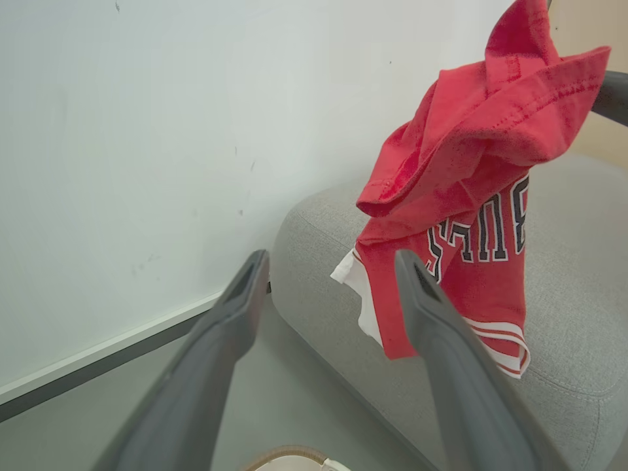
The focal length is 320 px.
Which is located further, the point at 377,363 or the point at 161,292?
the point at 161,292

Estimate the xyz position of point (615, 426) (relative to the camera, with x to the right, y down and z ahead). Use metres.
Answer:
(0.319, 0.201, 0.295)

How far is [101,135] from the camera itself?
456 millimetres

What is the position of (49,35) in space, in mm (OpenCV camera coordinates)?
(-308, -234, 376)

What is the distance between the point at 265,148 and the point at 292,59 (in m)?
0.170

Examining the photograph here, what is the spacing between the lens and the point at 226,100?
0.553 metres

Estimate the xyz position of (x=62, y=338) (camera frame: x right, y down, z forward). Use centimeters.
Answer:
(-42.9, 17.6, 54.2)

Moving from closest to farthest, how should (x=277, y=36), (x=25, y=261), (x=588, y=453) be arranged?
(x=588, y=453) < (x=25, y=261) < (x=277, y=36)

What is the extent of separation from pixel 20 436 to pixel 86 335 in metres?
0.179

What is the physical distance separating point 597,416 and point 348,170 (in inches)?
27.11

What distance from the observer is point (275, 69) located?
1.920ft

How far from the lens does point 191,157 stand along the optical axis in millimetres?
558

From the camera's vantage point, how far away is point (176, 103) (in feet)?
1.654

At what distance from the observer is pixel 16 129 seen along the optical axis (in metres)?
0.392

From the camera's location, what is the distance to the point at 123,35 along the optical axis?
1.391 ft

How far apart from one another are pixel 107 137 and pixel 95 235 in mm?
154

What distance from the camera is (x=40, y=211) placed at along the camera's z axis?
446 mm

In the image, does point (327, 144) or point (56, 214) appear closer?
point (56, 214)

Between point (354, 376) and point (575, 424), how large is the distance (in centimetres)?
26.6

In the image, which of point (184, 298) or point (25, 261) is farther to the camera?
point (184, 298)

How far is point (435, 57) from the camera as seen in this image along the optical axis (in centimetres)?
86.3

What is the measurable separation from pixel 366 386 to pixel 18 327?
0.538m

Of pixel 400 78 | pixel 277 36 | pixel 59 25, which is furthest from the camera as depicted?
pixel 400 78
